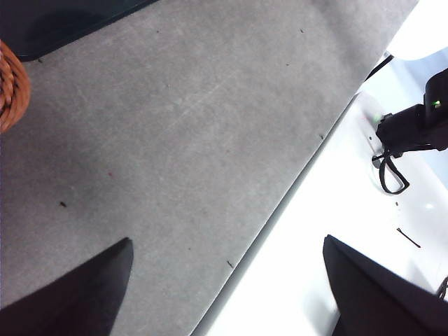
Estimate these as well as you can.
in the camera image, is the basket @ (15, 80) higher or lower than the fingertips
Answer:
Higher
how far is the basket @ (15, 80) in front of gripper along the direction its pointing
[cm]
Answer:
9.9 centimetres
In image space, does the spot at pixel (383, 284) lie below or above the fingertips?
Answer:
Below
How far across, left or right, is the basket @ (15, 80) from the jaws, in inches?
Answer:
Left: 5.3 inches
